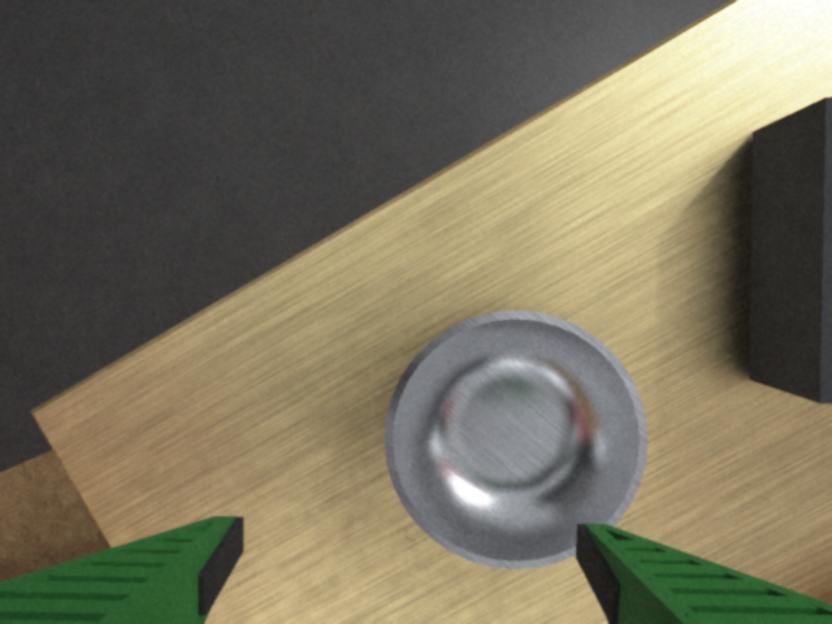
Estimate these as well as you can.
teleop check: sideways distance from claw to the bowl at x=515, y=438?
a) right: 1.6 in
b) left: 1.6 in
a
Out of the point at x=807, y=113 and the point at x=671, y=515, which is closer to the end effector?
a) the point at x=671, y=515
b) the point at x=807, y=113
a
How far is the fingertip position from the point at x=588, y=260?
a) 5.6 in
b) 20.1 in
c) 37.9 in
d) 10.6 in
a
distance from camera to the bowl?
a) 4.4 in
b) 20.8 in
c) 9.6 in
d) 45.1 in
c
